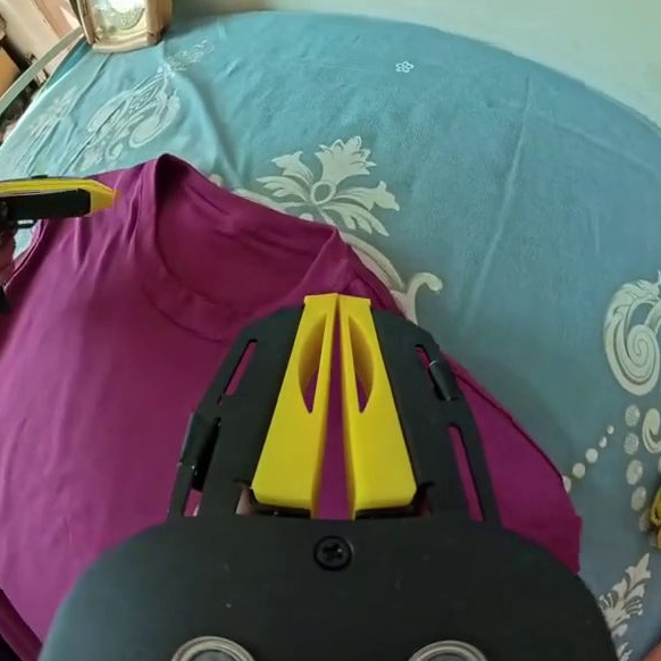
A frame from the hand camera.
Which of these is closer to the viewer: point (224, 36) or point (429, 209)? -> point (429, 209)
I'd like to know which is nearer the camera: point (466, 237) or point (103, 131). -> point (466, 237)
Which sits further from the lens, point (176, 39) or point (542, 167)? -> point (176, 39)
